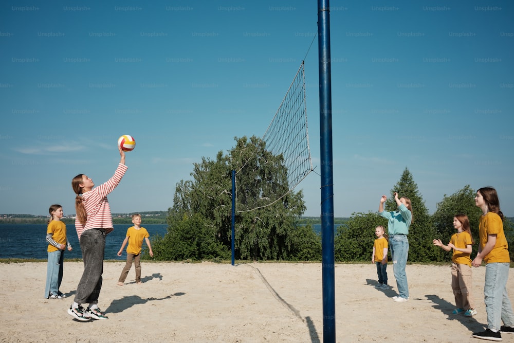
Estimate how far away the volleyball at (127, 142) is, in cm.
507.8
